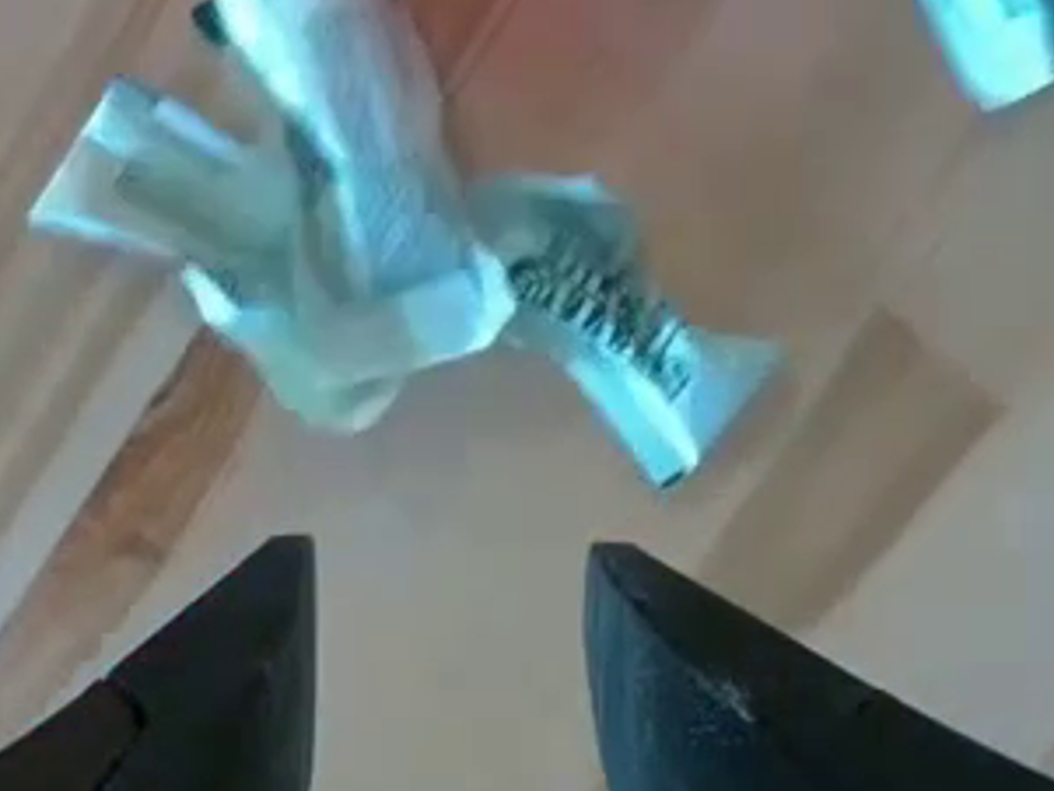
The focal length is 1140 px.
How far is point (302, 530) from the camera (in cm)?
18.3
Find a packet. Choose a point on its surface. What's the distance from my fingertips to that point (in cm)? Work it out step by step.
Where the fingertips would meet: at (467, 604), depth ≈ 11.0 cm
Packet: at (670, 379), depth ≈ 17.9 cm
Ahead = object depth - fingertip depth = 17.9 - 11.0 = 6.9 cm
Right of the fingertips ≈ 3.9 cm
Down from the fingertips ≈ -2.3 cm
Distance = √(ahead² + right² + down²) = √(6.9² + 3.9² + (-2.3)²) = 8.3 cm
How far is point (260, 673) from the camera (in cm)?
7.7
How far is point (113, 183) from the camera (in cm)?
16.9
